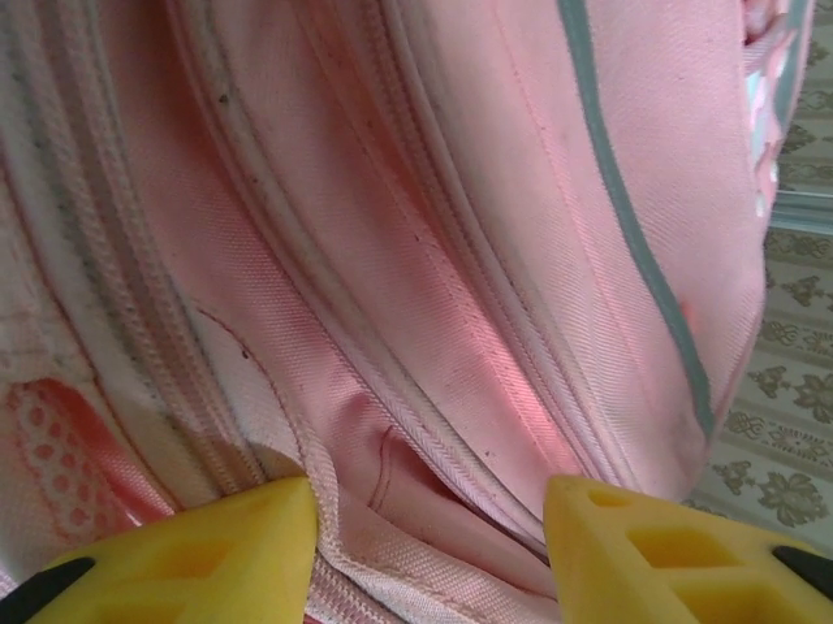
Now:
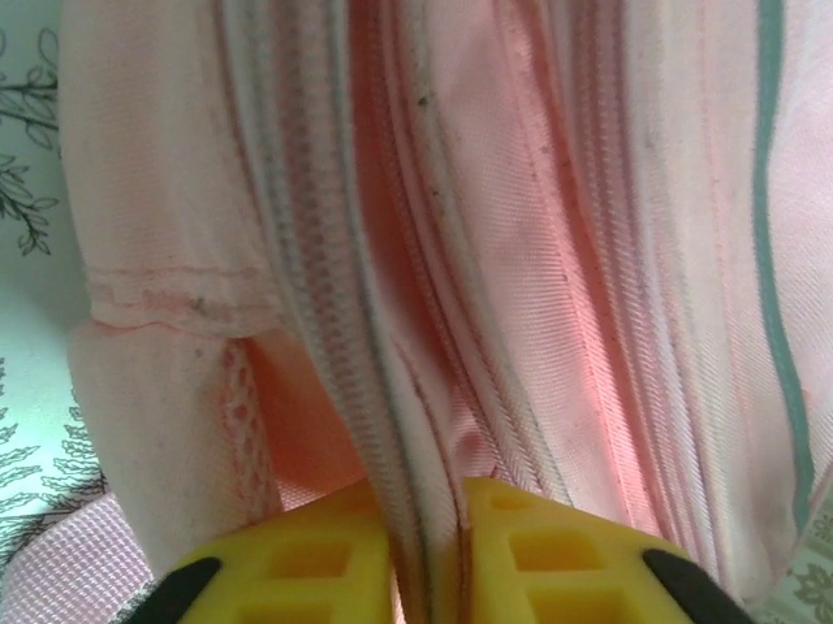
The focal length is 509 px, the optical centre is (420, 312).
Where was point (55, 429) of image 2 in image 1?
out of view
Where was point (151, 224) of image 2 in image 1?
out of view
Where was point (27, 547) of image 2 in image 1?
out of view
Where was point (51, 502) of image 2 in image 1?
out of view
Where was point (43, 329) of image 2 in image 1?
out of view
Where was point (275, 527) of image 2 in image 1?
on the gripper
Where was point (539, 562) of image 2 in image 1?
on the gripper
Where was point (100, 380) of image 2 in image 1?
out of view
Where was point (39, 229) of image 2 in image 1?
out of view
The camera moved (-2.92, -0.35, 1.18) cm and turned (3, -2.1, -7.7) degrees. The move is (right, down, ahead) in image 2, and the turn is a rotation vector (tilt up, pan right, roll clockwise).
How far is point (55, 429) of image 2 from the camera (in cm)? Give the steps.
Match in image 1: out of view, so can't triangulate
Estimated depth ≈ 10.3 cm
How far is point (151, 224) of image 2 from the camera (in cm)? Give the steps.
Match in image 1: out of view, so can't triangulate
Estimated depth ≈ 7.7 cm
